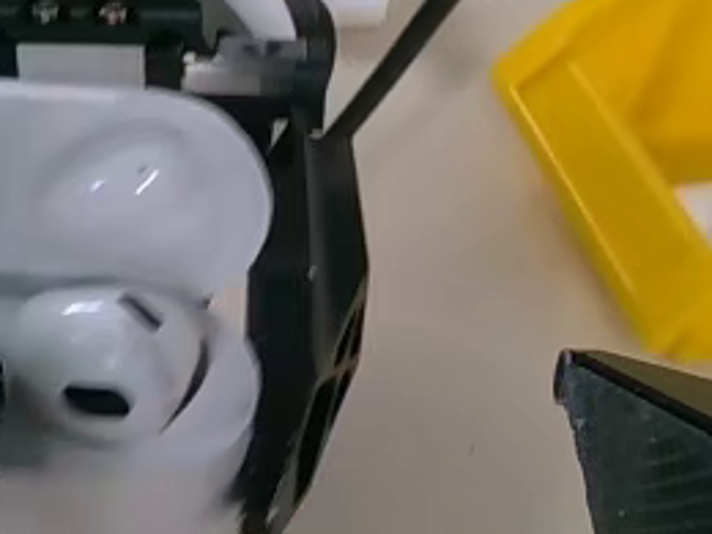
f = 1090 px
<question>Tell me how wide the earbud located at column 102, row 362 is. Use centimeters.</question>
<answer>about 2.2 centimeters</answer>
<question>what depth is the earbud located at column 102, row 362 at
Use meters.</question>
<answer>about 0.115 meters</answer>
